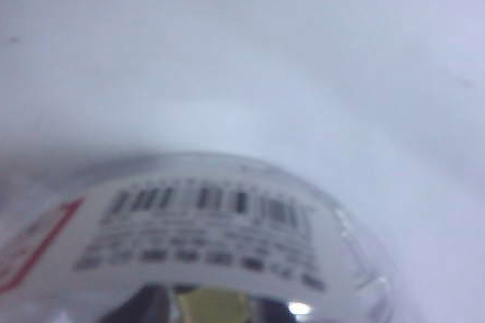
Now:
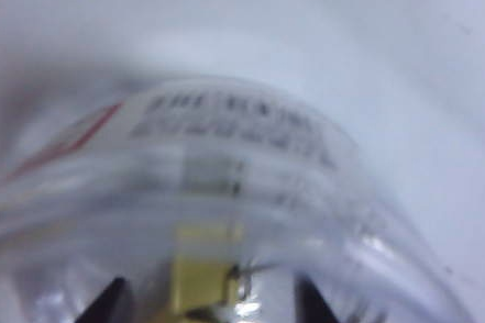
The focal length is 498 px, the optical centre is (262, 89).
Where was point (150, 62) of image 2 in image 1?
[118, 141]
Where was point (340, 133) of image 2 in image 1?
[336, 203]
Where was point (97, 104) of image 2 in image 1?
[64, 192]
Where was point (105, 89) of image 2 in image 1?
[71, 175]
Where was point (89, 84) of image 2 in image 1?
[53, 170]
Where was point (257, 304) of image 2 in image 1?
out of view
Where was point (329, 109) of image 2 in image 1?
[321, 177]
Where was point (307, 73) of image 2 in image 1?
[293, 140]
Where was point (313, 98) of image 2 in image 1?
[303, 167]
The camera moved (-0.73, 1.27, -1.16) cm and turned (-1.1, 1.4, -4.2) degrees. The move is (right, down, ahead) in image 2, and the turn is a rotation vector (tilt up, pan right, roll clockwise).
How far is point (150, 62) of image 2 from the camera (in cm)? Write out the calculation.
In image 1: (118, 141)
Lens distortion: small
With the camera's turn undone = (118, 141) rotated by (1.1, -1.4, 4.2) degrees = (102, 121)
Parallax in y = 121 − 62 = 59 px
Pixels from centre = 121 − 89 = 32 px
Depth = (focal length × move down − pixels from centre × move ahead) / parallax = (498 × 1.27 − 32 × (-1.16)) / 59 = (632.46 − (-37.12)) / 59 = 669.58 / 59 = 11.3 cm
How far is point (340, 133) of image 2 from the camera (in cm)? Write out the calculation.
In image 1: (336, 203)
Lens distortion: small
With the camera's turn undone = (336, 203) rotated by (1.1, -1.4, 4.2) degrees = (315, 197)
Parallax in y = 197 − 133 = 64 px
Pixels from centre = 197 − 89 = 108 px
Depth = (focal length × move down − pixels from centre × move ahead) / parallax = (498 × 1.27 − 108 × (-1.16)) / 64 = (632.46 − (-125.28)) / 64 = 757.74 / 64 = 11.8 cm
